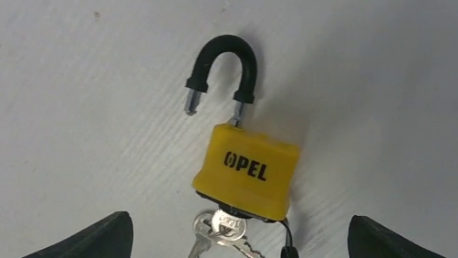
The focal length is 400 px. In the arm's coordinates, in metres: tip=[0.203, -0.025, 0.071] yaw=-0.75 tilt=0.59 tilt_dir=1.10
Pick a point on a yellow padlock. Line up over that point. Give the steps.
Yellow padlock: at (246, 172)
Spot straight below the gripper: (255, 185)
Offset right in the picture ≈ -0.005 m
Offset up in the picture ≈ 0.005 m
Picture right, in the arm's axes = (cos(yaw), sin(yaw)) = (cos(-0.75), sin(-0.75)) = (0.732, -0.682)
Picture up, in the arm's axes = (-sin(yaw), cos(yaw)) = (0.682, 0.732)
Move = offset right × picture right + offset up × picture up = -0.005 × (0.732, -0.682) + 0.005 × (0.682, 0.732) = (0.000, 0.007) m
Target = tip + move = (0.203, -0.025) + (0.000, 0.007) = (0.203, -0.018) m
Distance to move = √(0.000² + 0.007²) = 0.007 m
Lined up already (within 0.02 m)? 0.007 < 0.02, so yes
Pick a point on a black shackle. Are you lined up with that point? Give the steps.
Black shackle: at (227, 42)
Spot straight below the gripper: (255, 185)
Offset right in the picture ≈ -0.015 m
Offset up in the picture ≈ 0.064 m
Picture right, in the arm's axes = (cos(yaw), sin(yaw)) = (cos(-0.75), sin(-0.75)) = (0.732, -0.682)
Picture up, in the arm's axes = (-sin(yaw), cos(yaw)) = (0.682, 0.732)
Move = offset right × picture right + offset up × picture up = -0.015 × (0.732, -0.682) + 0.064 × (0.682, 0.732) = (0.033, 0.057) m
Target = tip + move = (0.203, -0.025) + (0.033, 0.057) = (0.236, 0.032) m
Distance to move = √(0.033² + 0.057²) = 0.066 m
Lined up (within 0.02 m)? 0.066 ≥ 0.02, so no
